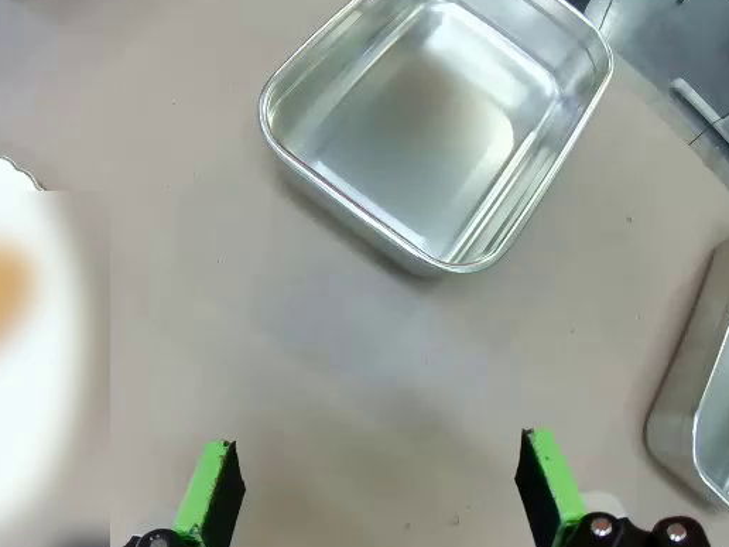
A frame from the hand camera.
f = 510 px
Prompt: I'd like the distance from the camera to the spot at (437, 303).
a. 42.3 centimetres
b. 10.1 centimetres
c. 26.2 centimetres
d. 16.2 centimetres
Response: c

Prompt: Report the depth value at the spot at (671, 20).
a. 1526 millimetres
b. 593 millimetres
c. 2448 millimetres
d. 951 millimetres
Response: a

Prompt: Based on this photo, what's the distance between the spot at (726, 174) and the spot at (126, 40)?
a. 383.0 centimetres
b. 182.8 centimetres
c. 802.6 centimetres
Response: b

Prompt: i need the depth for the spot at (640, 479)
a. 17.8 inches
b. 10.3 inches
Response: b

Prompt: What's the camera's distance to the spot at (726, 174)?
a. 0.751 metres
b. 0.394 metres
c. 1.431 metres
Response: c

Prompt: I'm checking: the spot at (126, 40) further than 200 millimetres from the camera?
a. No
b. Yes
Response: b

